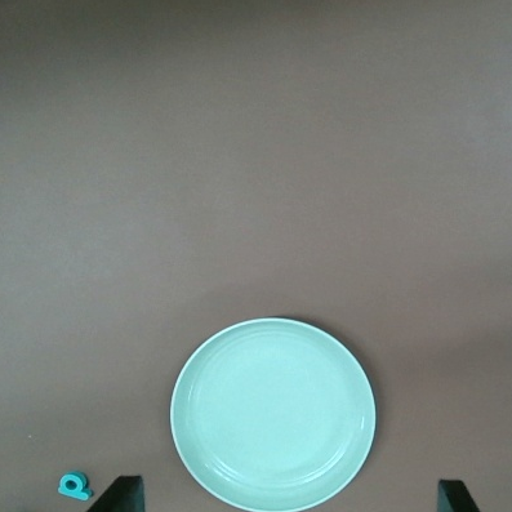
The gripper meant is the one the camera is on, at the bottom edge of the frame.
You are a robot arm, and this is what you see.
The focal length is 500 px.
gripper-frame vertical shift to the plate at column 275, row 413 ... 85 mm down
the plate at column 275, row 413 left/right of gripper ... Left
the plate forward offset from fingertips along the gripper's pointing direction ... 333 mm
